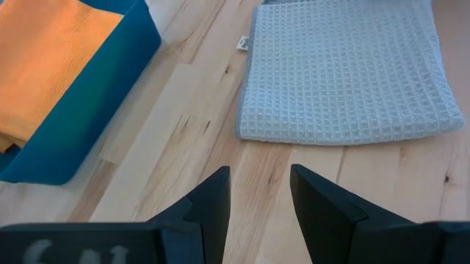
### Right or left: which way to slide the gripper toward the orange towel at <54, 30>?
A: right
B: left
B

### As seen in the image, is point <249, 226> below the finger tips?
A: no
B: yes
B

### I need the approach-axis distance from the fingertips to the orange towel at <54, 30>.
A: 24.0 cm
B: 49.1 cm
A

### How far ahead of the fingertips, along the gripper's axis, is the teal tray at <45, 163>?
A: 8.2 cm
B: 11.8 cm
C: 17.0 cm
B

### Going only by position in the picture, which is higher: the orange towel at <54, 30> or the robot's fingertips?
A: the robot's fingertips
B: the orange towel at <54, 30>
B

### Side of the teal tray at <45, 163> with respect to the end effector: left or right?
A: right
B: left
B

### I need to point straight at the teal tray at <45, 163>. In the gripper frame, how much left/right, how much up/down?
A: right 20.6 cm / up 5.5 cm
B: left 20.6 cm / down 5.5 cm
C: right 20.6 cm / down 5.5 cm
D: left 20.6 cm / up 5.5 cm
B

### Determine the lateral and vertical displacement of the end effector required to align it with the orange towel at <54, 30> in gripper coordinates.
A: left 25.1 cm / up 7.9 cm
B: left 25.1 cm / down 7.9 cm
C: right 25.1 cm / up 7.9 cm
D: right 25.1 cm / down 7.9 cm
A

